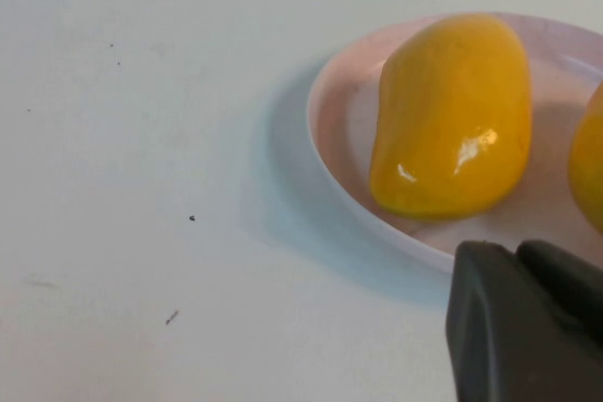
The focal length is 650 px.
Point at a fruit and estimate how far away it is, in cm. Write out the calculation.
Position in the image: (454, 123)
Opposite edges: (379, 108), (530, 125)
Apparent size = √((530 - 379)² + (125 - 108)²) = 152 px
Actual size ≈ 6.1 cm
Depth = focal length × actual size / apparent size = 650 × 6.1 / 152 = 26.1 cm
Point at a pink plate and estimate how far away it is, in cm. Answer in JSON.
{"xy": [565, 53], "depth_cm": 35.3}
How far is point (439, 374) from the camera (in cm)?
23.0
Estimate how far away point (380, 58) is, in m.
0.356
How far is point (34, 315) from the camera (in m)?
0.250
